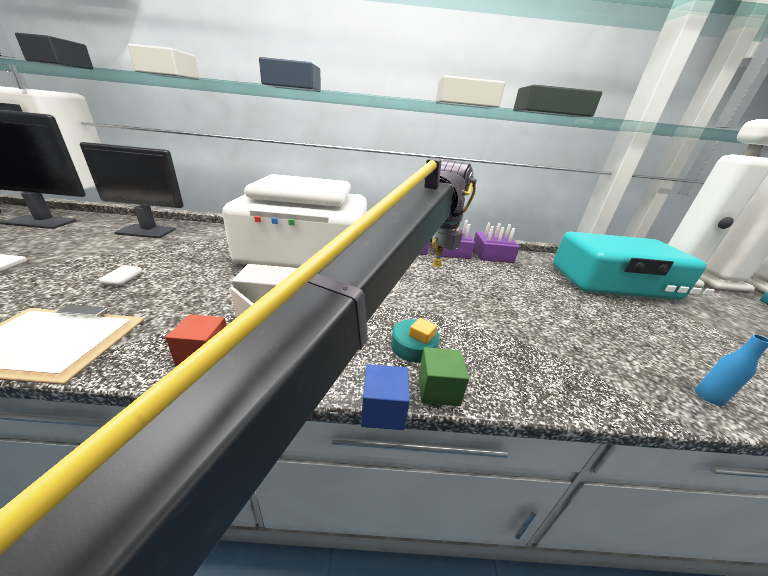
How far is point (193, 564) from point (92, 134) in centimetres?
260.2

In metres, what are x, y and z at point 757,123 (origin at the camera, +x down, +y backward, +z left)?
(-0.592, -1.068, -1.343)

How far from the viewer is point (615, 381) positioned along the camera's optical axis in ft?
2.567

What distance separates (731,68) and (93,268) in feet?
10.293

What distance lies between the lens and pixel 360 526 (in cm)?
101.8

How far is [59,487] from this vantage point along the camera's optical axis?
0.135 metres

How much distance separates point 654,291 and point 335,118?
2.412 m

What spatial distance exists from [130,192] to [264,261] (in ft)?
2.407

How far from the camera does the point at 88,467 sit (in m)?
0.143

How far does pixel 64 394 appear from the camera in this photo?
2.069ft

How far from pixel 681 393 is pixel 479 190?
2.269 meters

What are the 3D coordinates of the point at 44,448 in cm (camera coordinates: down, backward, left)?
(45.2, -83.6, 95.5)

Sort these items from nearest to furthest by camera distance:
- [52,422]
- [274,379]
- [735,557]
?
1. [274,379]
2. [52,422]
3. [735,557]

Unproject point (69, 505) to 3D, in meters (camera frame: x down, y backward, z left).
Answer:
(0.116, -0.159, 0.168)

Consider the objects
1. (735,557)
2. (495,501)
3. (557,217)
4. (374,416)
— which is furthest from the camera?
(557,217)

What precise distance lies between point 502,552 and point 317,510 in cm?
68.9

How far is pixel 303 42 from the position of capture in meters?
2.218

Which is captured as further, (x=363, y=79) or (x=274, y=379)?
(x=363, y=79)

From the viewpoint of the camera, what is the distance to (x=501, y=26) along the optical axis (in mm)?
2143

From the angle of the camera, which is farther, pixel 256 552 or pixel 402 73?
pixel 402 73

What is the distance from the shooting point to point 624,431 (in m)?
0.652

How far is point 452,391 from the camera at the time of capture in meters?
0.645

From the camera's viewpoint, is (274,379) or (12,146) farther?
(12,146)
